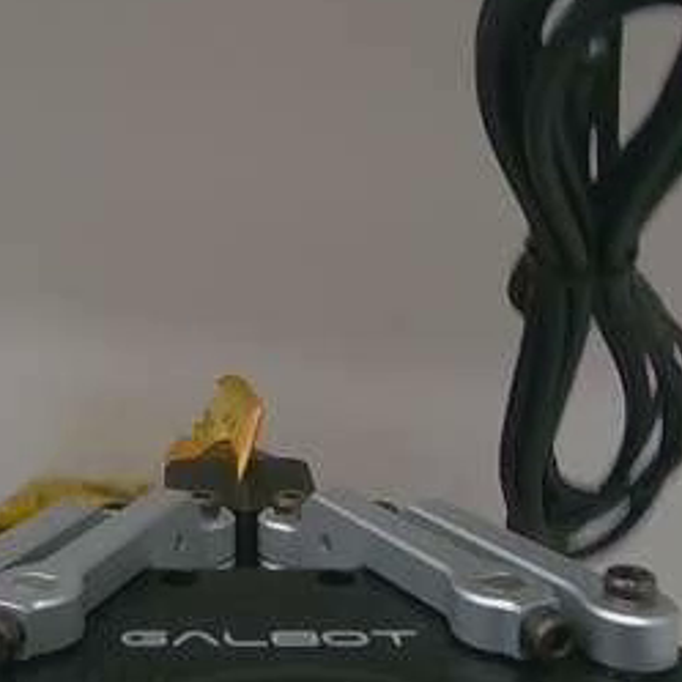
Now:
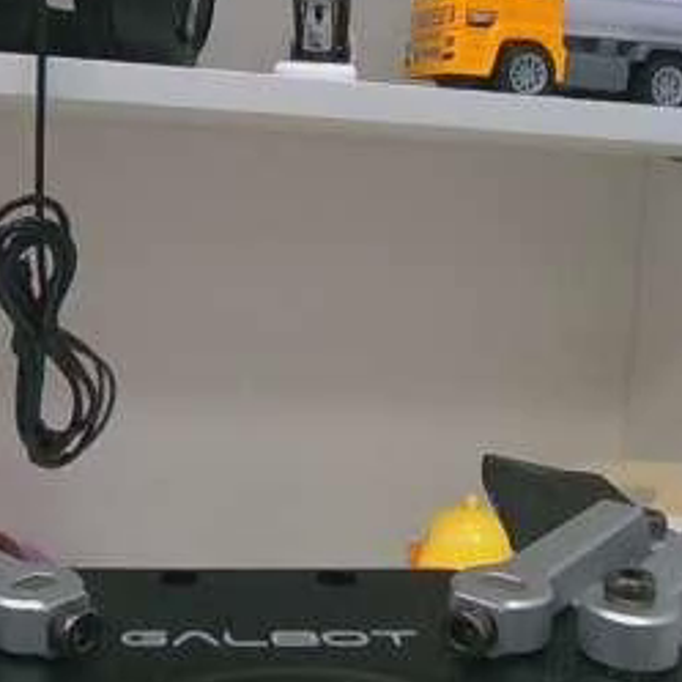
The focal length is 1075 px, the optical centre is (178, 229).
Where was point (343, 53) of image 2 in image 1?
out of view
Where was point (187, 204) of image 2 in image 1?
out of view
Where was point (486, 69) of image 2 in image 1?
out of view
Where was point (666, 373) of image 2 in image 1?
out of view
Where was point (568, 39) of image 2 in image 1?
out of view
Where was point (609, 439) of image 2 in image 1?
out of view
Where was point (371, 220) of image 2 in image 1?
out of view
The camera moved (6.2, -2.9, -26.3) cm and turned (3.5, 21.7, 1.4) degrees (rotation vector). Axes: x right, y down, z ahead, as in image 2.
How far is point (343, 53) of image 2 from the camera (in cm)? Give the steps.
Match in image 1: out of view, so can't triangulate
Estimated depth ≈ 57.4 cm
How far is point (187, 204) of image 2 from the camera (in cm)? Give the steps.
Match in image 1: out of view, so can't triangulate
Estimated depth ≈ 72.7 cm
